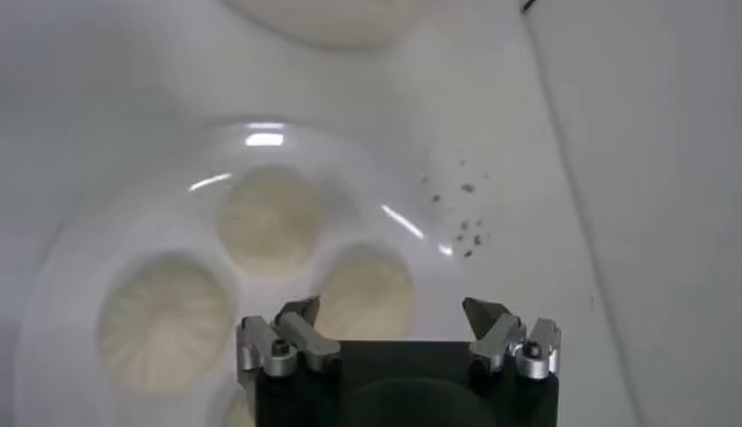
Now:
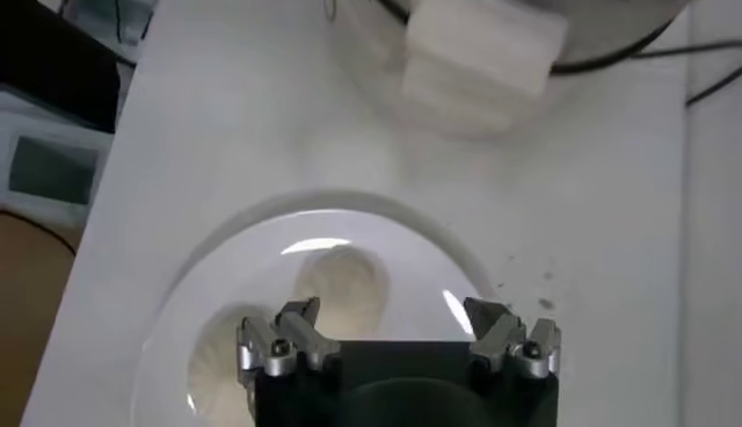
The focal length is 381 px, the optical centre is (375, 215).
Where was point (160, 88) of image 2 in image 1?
out of view
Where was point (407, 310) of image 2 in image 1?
[351, 220]
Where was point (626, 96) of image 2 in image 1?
out of view
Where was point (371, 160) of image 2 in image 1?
[275, 78]
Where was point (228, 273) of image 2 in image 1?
[132, 218]
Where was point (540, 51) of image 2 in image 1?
out of view
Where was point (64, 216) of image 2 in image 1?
out of view
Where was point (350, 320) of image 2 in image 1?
[293, 244]
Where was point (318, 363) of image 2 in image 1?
on the gripper
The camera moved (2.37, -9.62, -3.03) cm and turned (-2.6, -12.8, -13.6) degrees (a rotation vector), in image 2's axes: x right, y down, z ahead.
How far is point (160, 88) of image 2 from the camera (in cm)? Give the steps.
In image 1: out of view, so can't triangulate
Depth ≈ 36.8 cm
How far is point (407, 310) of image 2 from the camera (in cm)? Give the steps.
In image 1: (351, 220)
Lens distortion: small
With the camera's turn undone = (351, 220) rotated by (2.6, 12.8, 13.6) degrees = (437, 207)
Shift in y = 207 − 310 = -103 px
Pixels from centre = 207 − 215 = -8 px
Depth = (focal length × move down − pixels from centre × move ahead) / shift = (381 × (-9.62) − (-8) × (-3.03)) / (-103) = (-3665.22 − 24.24) / (-103) = -3689.46 / (-103) = 35.8 cm
